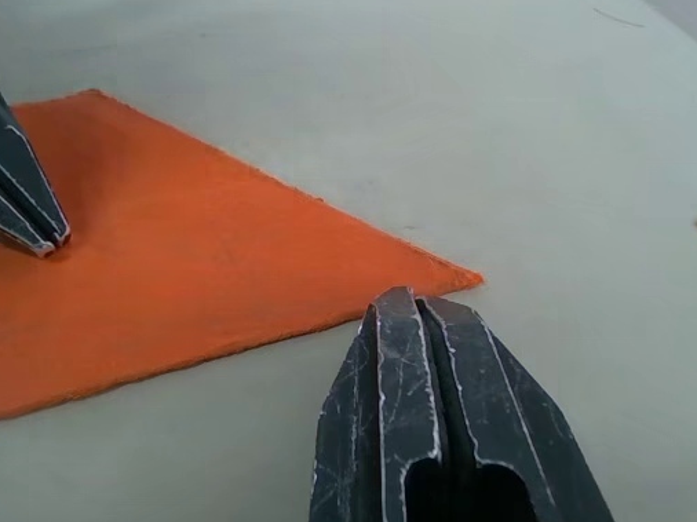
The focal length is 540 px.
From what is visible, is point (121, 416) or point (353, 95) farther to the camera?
point (353, 95)

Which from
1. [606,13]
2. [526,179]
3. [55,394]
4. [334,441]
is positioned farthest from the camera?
[606,13]

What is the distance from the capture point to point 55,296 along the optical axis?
0.362 feet

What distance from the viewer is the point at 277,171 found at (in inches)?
5.27

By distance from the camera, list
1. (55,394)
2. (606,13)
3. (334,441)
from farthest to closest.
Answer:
(606,13) → (55,394) → (334,441)

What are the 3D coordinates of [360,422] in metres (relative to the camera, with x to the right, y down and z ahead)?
(0.001, 0.019, 0.064)

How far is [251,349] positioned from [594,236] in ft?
0.28

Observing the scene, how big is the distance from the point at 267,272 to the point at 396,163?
1.85 inches

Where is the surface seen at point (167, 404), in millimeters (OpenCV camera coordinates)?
(-33, 26, 100)

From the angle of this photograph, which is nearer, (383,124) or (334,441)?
(334,441)

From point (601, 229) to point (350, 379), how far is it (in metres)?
0.09

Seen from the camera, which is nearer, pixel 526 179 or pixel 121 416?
pixel 121 416

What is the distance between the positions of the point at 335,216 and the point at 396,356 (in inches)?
2.29

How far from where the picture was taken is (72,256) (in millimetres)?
113

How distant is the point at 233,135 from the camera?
14.0cm

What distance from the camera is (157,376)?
103 millimetres

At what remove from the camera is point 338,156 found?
13.8 centimetres

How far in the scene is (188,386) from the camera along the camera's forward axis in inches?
4.00

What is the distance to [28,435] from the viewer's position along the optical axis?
96 mm

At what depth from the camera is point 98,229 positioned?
0.12 metres

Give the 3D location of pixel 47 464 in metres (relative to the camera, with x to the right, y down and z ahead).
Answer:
(-0.050, 0.034, 0.094)

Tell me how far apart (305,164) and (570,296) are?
0.07m

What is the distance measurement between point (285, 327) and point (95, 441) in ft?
0.12
